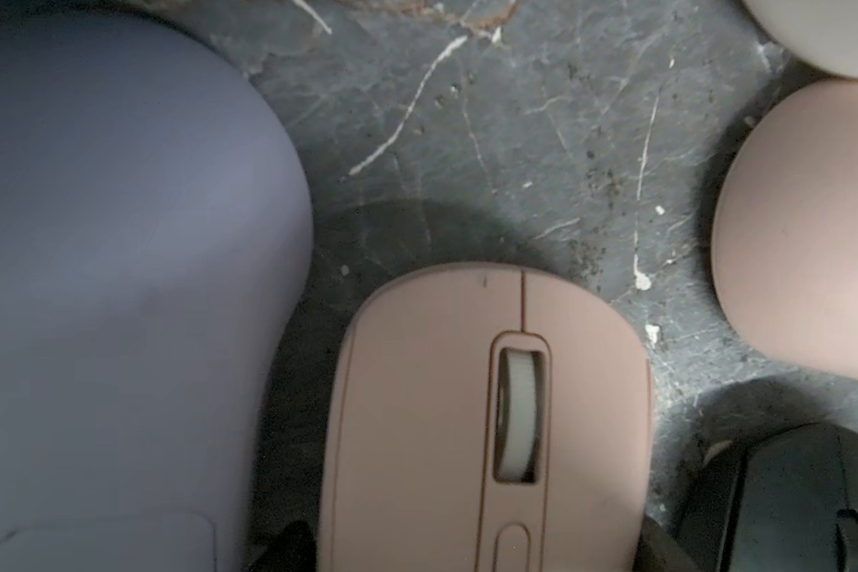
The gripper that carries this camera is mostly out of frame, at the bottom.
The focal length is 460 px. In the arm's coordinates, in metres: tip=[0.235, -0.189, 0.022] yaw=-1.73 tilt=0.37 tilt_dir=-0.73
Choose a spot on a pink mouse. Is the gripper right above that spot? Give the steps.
Pink mouse: at (491, 468)
Spot straight below the gripper: (470, 552)
Offset right in the image: about -0.002 m
Offset up in the image: about 0.029 m
Image right, in the arm's axes = (cos(yaw), sin(yaw)) = (cos(-1.73), sin(-1.73)) = (-0.159, -0.987)
Image up, in the arm's axes = (-sin(yaw), cos(yaw)) = (0.987, -0.159)
Move = offset right * image right + offset up * image up = -0.002 * (-0.159, -0.987) + 0.029 * (0.987, -0.159) = (0.029, -0.003) m
New position = tip + move = (0.235, -0.189) + (0.029, -0.003) = (0.264, -0.192) m
Length of the move = sqrt(0.029^2 + (-0.003)^2) = 0.029 m
Lined up (within 0.02 m)? 0.029 >= 0.02, so no
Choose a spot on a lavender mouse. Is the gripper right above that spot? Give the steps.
Lavender mouse: at (24, 289)
Spot straight below the gripper: (470, 552)
Offset right in the image: about -0.060 m
Offset up in the image: about 0.056 m
Image right, in the arm's axes = (cos(yaw), sin(yaw)) = (cos(-1.73), sin(-1.73)) = (-0.159, -0.987)
Image up, in the arm's axes = (-sin(yaw), cos(yaw)) = (0.987, -0.159)
Move = offset right * image right + offset up * image up = -0.060 * (-0.159, -0.987) + 0.056 * (0.987, -0.159) = (0.065, 0.050) m
New position = tip + move = (0.235, -0.189) + (0.065, 0.050) = (0.300, -0.139) m
Length of the move = sqrt(0.065^2 + 0.050^2) = 0.082 m
Lined up (within 0.02 m)? 0.082 >= 0.02, so no
